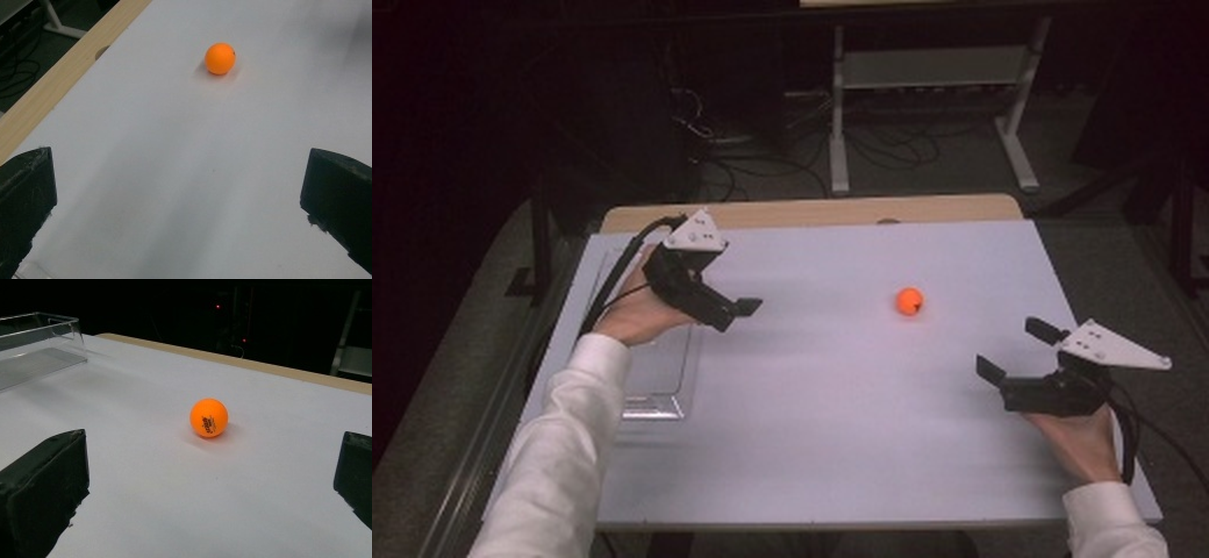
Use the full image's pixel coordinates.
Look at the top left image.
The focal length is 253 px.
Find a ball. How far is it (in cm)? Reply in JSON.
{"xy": [220, 57], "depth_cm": 32.5}
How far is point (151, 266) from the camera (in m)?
0.235
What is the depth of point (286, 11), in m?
0.412
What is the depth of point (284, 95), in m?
0.319
